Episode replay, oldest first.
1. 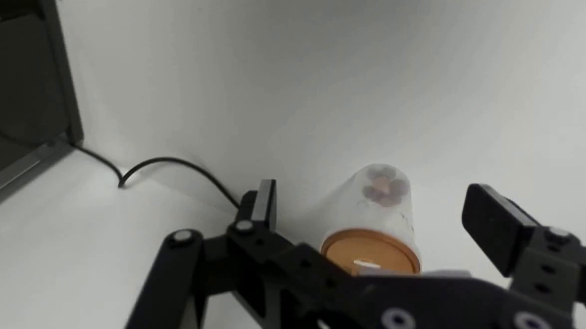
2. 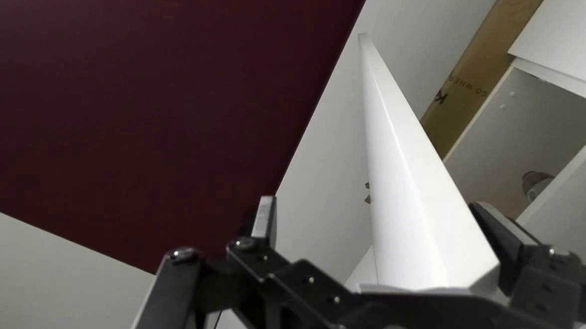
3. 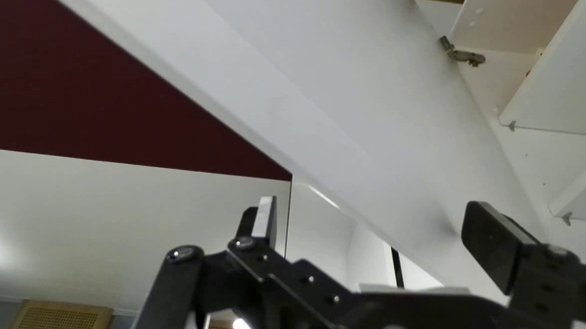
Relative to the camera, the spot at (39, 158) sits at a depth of 204 cm.
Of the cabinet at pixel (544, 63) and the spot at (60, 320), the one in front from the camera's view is the cabinet at pixel (544, 63).
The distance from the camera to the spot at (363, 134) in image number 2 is 130 cm.
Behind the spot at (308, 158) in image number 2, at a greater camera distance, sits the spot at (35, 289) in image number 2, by 76 cm.
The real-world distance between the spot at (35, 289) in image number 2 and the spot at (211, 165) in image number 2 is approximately 159 cm.
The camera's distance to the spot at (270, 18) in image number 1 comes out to 38 cm.
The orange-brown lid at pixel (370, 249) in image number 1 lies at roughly 36 cm from the camera.
